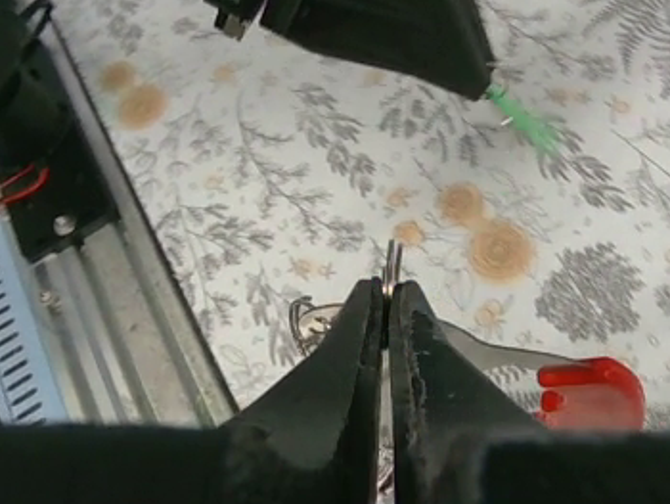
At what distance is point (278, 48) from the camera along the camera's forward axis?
1.828 feet

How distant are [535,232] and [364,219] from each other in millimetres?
108

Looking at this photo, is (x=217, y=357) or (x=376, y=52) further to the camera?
(x=217, y=357)

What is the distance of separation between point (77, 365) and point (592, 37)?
402 mm

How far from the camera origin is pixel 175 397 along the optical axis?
46.6cm

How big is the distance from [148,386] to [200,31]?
276 millimetres

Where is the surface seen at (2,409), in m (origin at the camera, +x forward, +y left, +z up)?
(0.491, 0.207, -0.097)

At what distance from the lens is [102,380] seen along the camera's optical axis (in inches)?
18.99

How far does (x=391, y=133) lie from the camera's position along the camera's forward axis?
1.648 feet

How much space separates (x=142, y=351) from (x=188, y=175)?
12.6cm

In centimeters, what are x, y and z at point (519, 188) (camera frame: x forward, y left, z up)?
(46.3, -11.6, 4.0)

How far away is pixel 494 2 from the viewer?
1.725ft

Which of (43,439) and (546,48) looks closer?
(43,439)

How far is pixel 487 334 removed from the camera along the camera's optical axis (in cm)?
43.3

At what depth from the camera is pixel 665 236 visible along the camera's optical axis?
42.8 cm

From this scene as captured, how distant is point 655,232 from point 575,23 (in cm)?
16.5

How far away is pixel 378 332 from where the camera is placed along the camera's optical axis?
0.12m

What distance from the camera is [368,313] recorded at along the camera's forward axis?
0.12 m

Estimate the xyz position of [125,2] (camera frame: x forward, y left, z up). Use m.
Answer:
(0.616, 0.172, 0.205)

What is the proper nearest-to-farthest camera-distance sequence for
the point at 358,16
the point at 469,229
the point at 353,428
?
the point at 353,428, the point at 358,16, the point at 469,229

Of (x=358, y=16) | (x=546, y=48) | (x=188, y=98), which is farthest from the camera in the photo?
(x=188, y=98)

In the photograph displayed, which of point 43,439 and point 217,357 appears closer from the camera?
point 43,439

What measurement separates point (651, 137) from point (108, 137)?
1.258 feet
